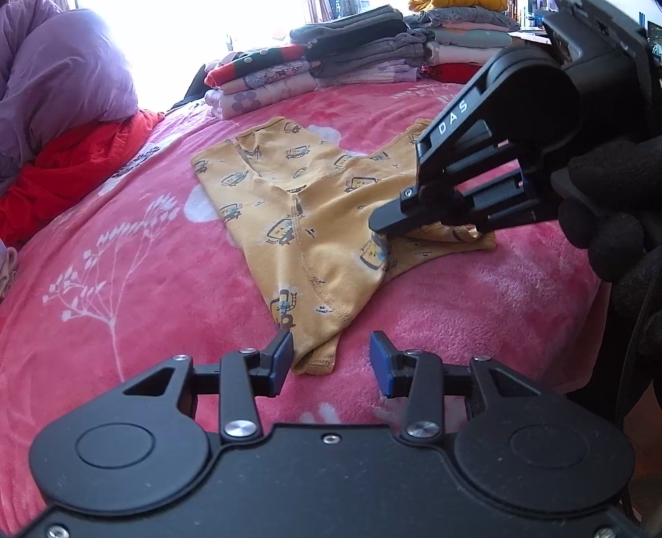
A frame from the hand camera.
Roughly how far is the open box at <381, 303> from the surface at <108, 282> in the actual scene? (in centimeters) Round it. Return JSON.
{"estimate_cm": null}
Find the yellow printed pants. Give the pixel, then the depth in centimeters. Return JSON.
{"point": [298, 215], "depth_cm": 25}
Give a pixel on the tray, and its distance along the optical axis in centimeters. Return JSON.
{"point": null, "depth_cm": null}
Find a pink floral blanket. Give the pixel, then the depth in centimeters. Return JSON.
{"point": [123, 269], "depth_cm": 25}
